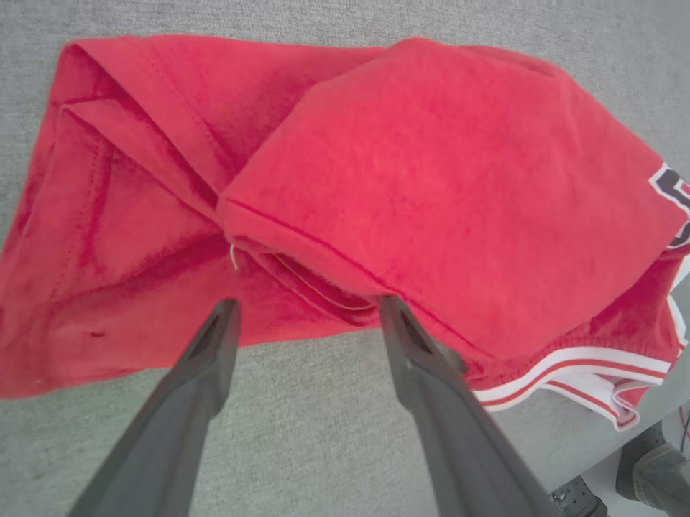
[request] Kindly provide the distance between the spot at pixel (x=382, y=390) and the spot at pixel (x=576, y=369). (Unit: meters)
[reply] Estimated: 0.12 meters.
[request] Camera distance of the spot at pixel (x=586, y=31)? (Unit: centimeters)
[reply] I'd say 27 centimeters.
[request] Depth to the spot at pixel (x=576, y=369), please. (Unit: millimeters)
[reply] I'd estimate 213 millimeters.
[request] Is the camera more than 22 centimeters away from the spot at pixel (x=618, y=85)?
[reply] Yes.
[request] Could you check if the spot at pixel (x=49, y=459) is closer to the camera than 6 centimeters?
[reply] No.
